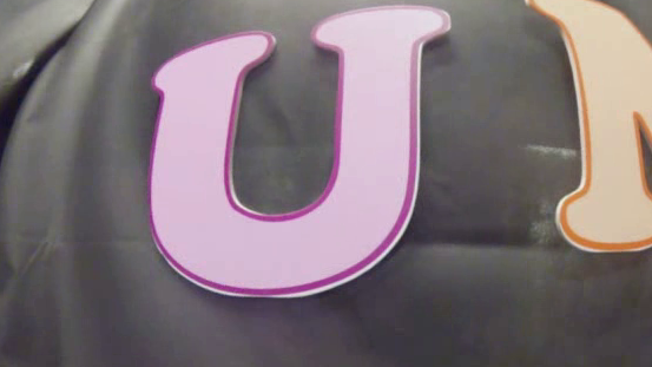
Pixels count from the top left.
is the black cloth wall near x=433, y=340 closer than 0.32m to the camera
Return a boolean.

true

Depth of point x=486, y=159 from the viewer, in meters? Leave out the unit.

0.286

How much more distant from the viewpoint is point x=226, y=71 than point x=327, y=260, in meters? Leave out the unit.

0.082

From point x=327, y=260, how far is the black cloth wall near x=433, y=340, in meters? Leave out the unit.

0.107

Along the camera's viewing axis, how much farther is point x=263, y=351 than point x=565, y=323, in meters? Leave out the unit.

0.045

